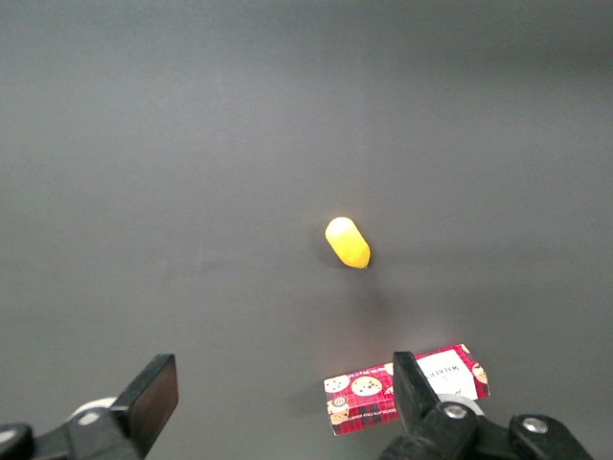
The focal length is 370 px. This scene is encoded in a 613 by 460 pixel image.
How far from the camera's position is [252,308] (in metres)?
0.599

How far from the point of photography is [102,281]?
587 mm

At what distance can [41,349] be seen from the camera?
1.978 ft

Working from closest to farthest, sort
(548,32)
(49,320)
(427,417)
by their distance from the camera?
(427,417)
(548,32)
(49,320)

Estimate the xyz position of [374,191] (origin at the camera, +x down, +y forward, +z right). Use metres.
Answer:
(-0.067, 0.569, 0.099)

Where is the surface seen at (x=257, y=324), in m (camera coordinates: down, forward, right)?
(0.145, 0.604, -0.085)

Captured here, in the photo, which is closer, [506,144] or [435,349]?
[506,144]

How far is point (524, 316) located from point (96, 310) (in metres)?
0.696

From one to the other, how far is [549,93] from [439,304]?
359 millimetres

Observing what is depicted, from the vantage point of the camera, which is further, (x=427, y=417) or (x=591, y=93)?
(x=591, y=93)

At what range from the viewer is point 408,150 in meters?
0.559

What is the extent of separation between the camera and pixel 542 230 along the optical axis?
583 millimetres

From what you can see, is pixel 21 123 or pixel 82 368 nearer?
pixel 21 123

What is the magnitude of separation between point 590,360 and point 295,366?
0.494 metres

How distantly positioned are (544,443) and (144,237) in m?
0.584

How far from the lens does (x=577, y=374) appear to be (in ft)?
2.046

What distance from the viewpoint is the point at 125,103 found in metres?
0.541

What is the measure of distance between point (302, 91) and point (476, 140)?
27.1 cm

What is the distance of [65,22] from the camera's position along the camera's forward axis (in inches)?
20.47

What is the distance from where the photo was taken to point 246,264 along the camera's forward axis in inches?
23.06

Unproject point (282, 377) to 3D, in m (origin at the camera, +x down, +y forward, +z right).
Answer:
(0.237, 0.619, -0.045)

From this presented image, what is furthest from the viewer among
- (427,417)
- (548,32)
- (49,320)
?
(49,320)

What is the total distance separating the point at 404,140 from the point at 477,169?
0.398 ft
